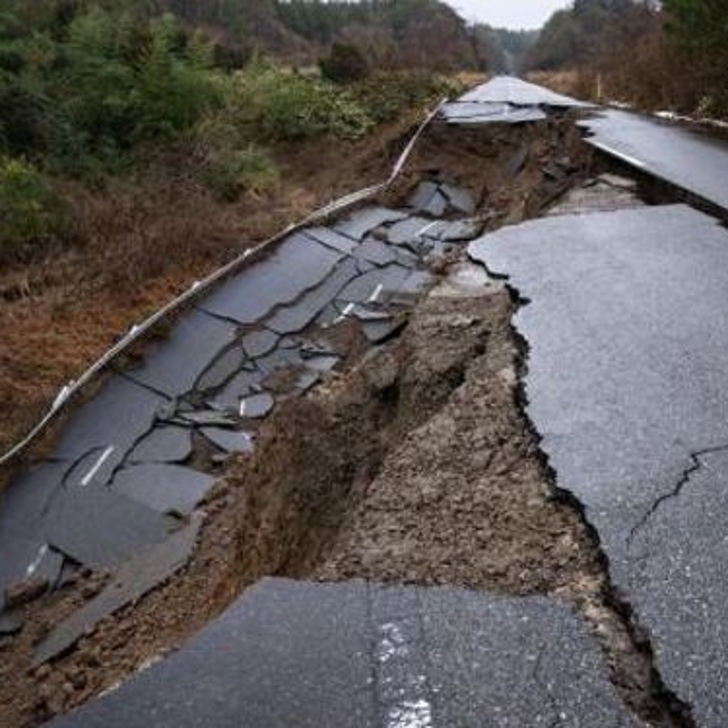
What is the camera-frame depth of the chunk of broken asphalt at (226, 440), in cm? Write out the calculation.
Edge pixels: (200, 430), (252, 437)
Real span across the line of sight ~ 38.4 cm
Apparent span = sqrt((252 - 200)**2 + (437 - 430)**2) = 52 px
Focal length ~ 770 px
Distance from the camera = focal length * real span / apparent span = 770 * 38.4 / 52 = 568.6 cm
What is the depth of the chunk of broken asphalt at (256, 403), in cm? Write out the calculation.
Edge pixels: (237, 411), (275, 401)
Real span across the line of sight ~ 30.8 cm
Apparent span = sqrt((275 - 237)**2 + (411 - 401)**2) = 39 px
Distance from the camera = focal length * real span / apparent span = 770 * 30.8 / 39 = 608.1 cm
